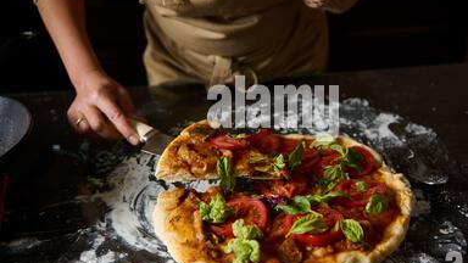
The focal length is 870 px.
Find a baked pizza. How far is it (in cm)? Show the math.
Location: (280, 210)
Edges: (156, 205), (410, 214)
Apparent size = sqrt((410 - 156)**2 + (214 - 205)**2) = 254 px
Actual size ~ 31.0 cm
Depth = focal length * actual size / apparent size = 870 * 31.0 / 254 = 106.2 cm
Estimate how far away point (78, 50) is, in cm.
120.4
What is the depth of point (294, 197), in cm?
108.6
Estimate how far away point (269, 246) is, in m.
1.02
